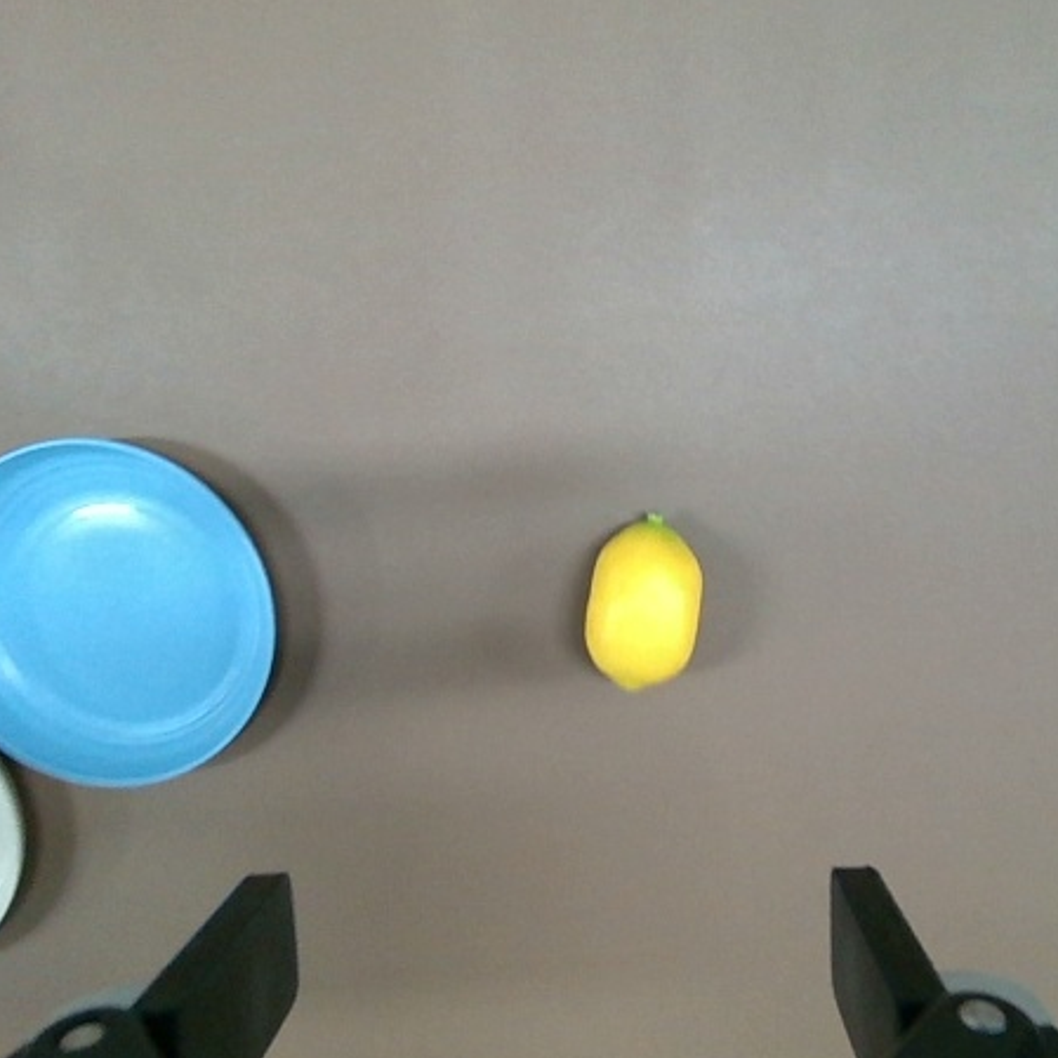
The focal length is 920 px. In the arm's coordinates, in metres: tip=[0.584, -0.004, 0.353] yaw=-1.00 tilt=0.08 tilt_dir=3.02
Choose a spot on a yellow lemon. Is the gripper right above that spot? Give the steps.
Yellow lemon: pixel (644, 604)
Going straight down, the gripper lands at: (627, 567)
Offset right in the image ≈ 0.009 m
Offset up in the image ≈ -0.018 m
Image right, in the arm's axes = (cos(yaw), sin(yaw)) = (cos(-1.00), sin(-1.00)) = (0.540, -0.841)
Image up, in the arm's axes = (-sin(yaw), cos(yaw)) = (0.841, 0.540)
Move = offset right * image right + offset up * image up = 0.009 * (0.540, -0.841) + (-0.018) * (0.841, 0.540) = (-0.010, -0.017) m
Target = tip + move = (0.584, -0.004) + (-0.010, -0.017) = (0.574, -0.021) m
Distance to move = sqrt((-0.010)^2 + (-0.017)^2) = 0.01972 m
Lined up (within 0.02 m)? 0.01972 < 0.02, so yes
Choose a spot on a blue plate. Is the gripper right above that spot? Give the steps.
Blue plate: pixel (100, 613)
Going straight down, the gripper lands at: (627, 567)
Offset right in the image ≈ -0.299 m
Offset up in the image ≈ -0.033 m
Image right, in the arm's axes = (cos(yaw), sin(yaw)) = (cos(-1.00), sin(-1.00)) = (0.540, -0.841)
Image up, in the arm's axes = (-sin(yaw), cos(yaw)) = (0.841, 0.540)
Move = offset right * image right + offset up * image up = -0.299 * (0.540, -0.841) + (-0.033) * (0.841, 0.540) = (-0.189, 0.234) m
Target = tip + move = (0.584, -0.004) + (-0.189, 0.234) = (0.395, 0.230) m
Distance to move = sqrt((-0.189)^2 + 0.234^2) = 0.301 m
Lined up (within 0.02 m)? 0.301 >= 0.02, so no
